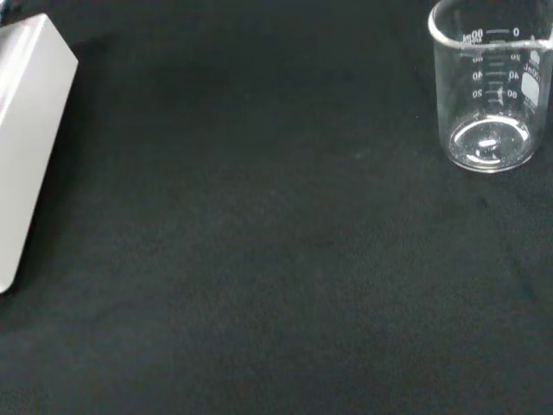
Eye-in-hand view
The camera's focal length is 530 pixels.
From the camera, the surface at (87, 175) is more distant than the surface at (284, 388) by 133 mm.
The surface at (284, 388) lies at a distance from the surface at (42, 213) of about 210 mm.
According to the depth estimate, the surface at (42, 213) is 347 mm from the camera.
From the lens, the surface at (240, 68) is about 396 mm away.
